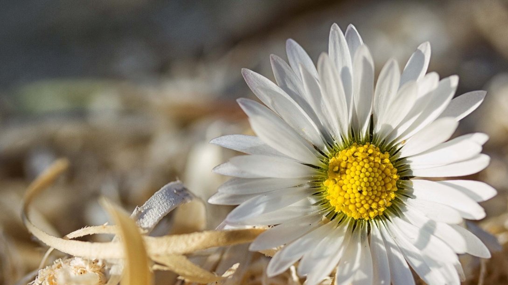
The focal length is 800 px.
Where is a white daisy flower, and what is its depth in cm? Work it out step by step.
Pixel: (358, 172)
Edge pixels: (243, 70), (460, 265)
Apparent size = √((460 − 243)² + (265 − 70)²) = 292 px
Physical size ≈ 2.5 cm
Distance from the camera = focal length × physical size / apparent size = 800 × 2.5 / 292 = 6.8 cm
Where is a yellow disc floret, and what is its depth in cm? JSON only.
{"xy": [360, 181], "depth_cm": 7.1}
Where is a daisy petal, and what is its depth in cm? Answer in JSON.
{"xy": [260, 166], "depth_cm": 6.8}
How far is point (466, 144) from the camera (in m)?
0.067
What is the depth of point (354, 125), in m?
0.073
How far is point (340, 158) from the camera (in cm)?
7.3
